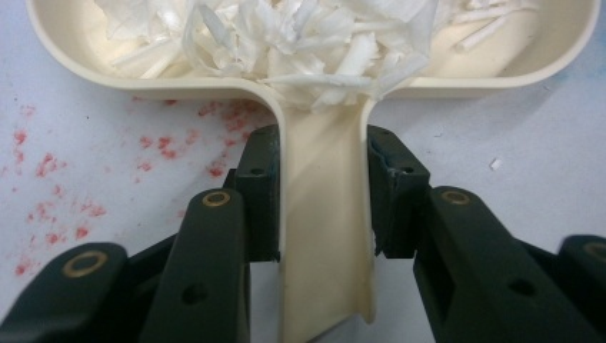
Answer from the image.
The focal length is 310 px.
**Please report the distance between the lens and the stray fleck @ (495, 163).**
The depth is 11.5 centimeters.

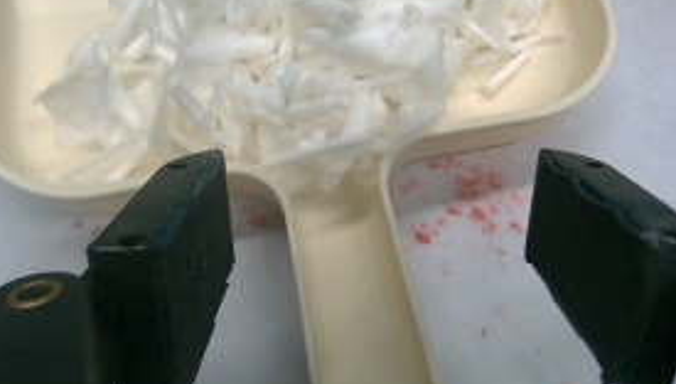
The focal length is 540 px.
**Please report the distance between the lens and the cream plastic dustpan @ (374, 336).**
The depth is 13.4 centimeters.

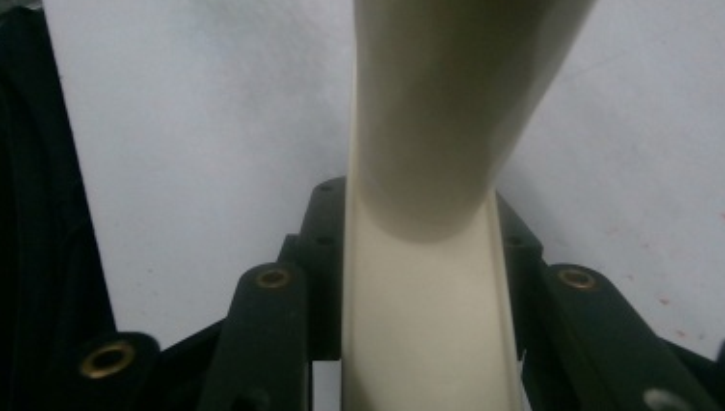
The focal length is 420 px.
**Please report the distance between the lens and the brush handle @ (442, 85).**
The depth is 5.8 centimeters.

